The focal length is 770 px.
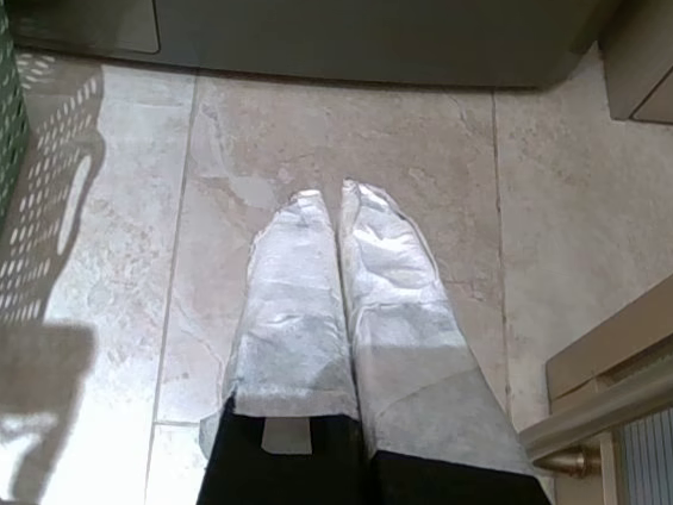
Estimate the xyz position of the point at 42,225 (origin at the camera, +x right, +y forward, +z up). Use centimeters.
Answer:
(-29.5, 74.1, 2.8)

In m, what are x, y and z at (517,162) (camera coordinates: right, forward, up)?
(0.189, 0.838, 0.097)

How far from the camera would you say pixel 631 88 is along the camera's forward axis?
2.755ft

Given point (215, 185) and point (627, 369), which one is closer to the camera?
point (627, 369)

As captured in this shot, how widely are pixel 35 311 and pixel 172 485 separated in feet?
0.69

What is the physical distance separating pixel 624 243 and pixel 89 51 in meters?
0.59

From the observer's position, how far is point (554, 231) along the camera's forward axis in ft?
2.67

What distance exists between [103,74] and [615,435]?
611 mm

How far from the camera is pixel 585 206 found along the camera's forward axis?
82.9 centimetres

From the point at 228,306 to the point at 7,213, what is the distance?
241mm

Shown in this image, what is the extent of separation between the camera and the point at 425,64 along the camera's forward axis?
80.2 centimetres

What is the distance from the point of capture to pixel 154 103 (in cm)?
80.9

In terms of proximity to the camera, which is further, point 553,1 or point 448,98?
point 448,98

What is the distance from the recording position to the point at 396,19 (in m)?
0.74

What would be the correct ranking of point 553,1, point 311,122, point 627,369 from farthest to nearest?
point 311,122 → point 553,1 → point 627,369

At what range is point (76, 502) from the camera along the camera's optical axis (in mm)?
649

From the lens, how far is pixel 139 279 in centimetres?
73.4

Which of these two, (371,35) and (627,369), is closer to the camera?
(627,369)

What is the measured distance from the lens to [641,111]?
855 millimetres

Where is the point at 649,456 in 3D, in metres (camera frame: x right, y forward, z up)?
(0.221, 0.570, -0.145)

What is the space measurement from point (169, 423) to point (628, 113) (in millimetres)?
581

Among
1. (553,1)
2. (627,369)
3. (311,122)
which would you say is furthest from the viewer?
(311,122)

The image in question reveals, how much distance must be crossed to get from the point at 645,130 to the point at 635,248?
14.4 centimetres
